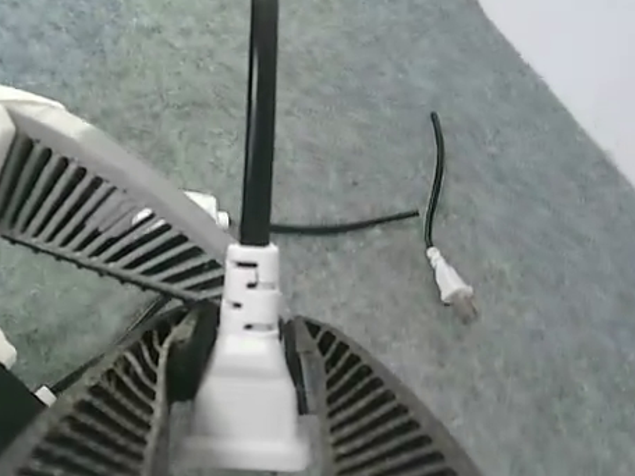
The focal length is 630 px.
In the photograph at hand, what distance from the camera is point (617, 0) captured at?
0.468 metres

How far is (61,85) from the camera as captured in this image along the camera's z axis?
0.368 metres

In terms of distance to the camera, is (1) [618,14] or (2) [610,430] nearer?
(2) [610,430]

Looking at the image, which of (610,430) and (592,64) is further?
(592,64)

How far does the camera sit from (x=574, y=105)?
1.596 ft

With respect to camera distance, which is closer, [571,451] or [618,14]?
[571,451]

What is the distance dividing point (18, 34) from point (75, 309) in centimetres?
17.7

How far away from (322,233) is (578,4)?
290mm

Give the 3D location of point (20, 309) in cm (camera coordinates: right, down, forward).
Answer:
(-15.2, 3.7, 31.8)

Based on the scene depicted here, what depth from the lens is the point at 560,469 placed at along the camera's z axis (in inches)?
14.52

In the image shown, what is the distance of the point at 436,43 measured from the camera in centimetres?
46.4

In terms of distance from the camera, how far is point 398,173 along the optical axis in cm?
41.3

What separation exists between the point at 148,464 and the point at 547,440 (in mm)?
344

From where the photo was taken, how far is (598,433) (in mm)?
384

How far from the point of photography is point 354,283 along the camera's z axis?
37.5 centimetres

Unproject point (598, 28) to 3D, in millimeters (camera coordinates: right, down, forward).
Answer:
(217, -162, 489)

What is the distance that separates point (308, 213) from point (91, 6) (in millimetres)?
194
